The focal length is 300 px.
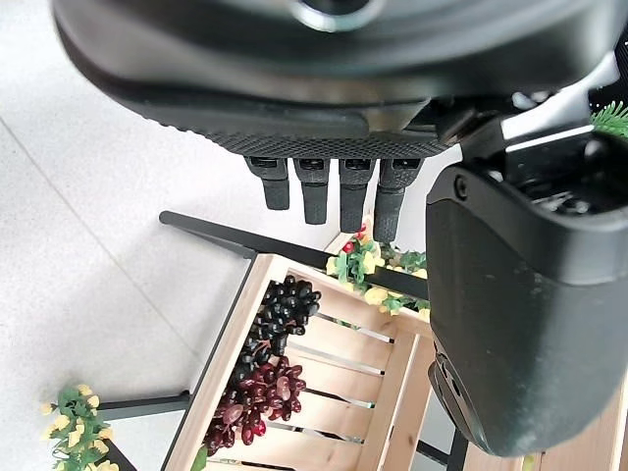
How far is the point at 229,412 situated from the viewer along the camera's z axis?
43.4 cm

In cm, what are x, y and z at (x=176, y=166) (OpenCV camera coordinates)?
(-34.9, -17.9, 68.0)

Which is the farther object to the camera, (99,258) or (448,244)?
(99,258)

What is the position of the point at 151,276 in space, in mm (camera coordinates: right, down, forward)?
(-408, 71, 684)

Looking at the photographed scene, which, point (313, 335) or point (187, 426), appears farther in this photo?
point (313, 335)

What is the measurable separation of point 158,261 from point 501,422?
0.757m

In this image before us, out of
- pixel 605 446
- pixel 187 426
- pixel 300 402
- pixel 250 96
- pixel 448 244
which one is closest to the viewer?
pixel 250 96

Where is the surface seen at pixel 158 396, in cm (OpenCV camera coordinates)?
(-43.8, 38.8, 76.2)

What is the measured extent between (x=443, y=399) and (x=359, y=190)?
9.6 cm

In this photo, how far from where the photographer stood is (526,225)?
0.168 ft

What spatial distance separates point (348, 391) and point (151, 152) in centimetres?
63.9

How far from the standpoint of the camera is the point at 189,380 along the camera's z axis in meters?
0.834

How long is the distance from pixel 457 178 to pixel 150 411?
905mm

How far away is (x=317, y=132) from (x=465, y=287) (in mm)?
49

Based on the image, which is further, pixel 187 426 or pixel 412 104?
pixel 187 426

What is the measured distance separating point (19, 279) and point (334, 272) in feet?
1.745

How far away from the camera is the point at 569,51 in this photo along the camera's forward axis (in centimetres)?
4.3

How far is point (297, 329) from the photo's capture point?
19.78 inches

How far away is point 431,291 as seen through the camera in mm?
92

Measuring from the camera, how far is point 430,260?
87mm

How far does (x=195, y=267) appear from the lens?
774 millimetres

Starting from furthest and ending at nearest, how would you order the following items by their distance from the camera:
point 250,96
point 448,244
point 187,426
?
1. point 187,426
2. point 448,244
3. point 250,96

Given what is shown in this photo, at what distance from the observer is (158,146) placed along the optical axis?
2.096 ft
